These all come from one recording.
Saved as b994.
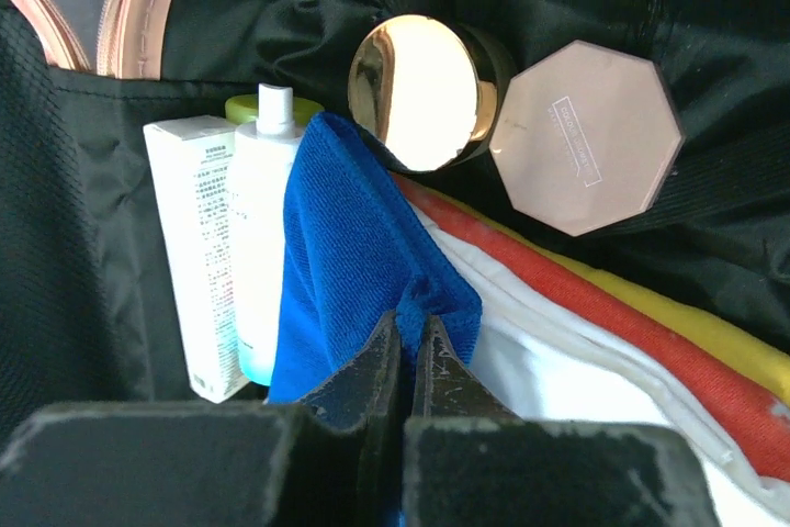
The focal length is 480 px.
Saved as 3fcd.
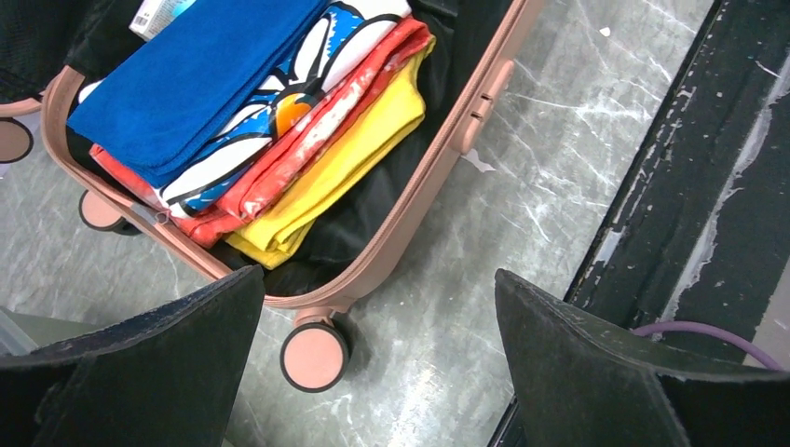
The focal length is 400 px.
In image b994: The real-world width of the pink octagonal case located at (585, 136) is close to 6.3 cm.
